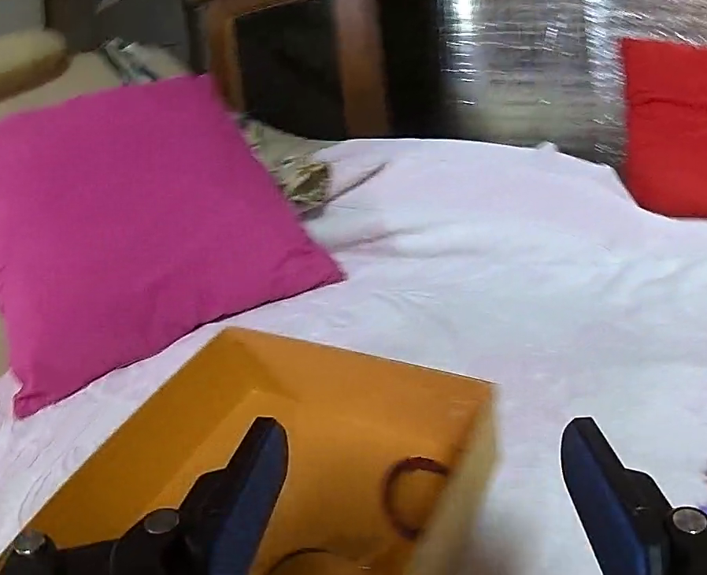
How far away does the point at [53, 516] sit from the point where this was shot, in centimetres? Round it. Leave out the unit. 22
what is distance of the point at [224, 354] to the camera
I need it in centimetres. Round it. Leave out the unit. 33
Between the point at [264, 511] and the point at [342, 182], which is nearer the lens? point at [264, 511]
Which has the lower depth value, the point at [197, 177] or the point at [632, 481]? point at [632, 481]
So how far away from us is the point at [209, 327] in this picture, in centimetres? Round it. Leave out the unit. 48
What is the true 3D distance from the point at [264, 511] to the point at [197, 177], in centimetres? Round it. Leave out the unit. 47
